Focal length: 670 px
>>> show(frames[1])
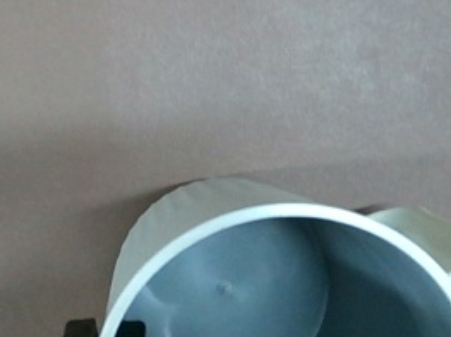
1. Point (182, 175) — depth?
23.5 cm
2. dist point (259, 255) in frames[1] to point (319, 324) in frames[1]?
2.9 cm
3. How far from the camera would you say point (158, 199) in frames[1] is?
23.4 cm
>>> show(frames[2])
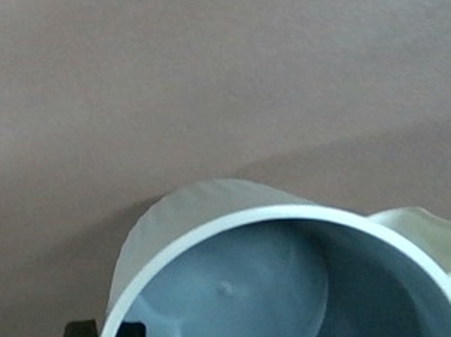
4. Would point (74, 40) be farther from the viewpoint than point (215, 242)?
Yes
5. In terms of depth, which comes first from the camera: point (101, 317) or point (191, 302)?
Point (191, 302)
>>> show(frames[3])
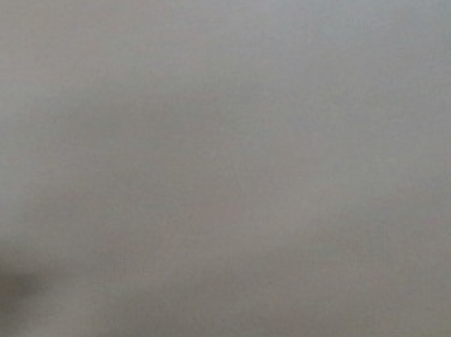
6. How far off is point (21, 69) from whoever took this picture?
47.8 cm
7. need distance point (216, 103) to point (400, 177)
14.4 cm
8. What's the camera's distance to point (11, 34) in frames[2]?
26.1 cm
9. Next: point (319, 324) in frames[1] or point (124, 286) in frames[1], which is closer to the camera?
Point (124, 286) in frames[1]
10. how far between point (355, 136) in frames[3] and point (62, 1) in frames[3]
23.5 cm
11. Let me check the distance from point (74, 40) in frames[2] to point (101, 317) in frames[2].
11.5 cm
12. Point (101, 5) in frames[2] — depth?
26.0 cm
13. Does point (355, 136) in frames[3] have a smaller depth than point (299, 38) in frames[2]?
No
